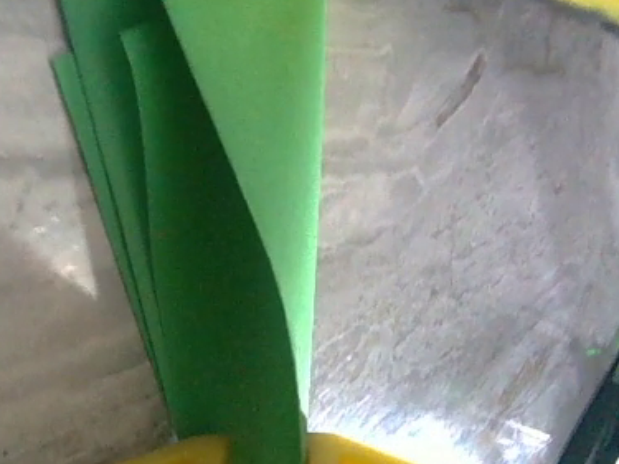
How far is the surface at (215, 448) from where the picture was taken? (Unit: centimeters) about 8.3 cm
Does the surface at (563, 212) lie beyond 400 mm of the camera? nope
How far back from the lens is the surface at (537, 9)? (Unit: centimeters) about 16.6 cm
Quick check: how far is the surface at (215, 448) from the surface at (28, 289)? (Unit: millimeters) about 33 mm
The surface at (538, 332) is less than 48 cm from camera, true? yep
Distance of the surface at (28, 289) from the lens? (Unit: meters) about 0.066 m
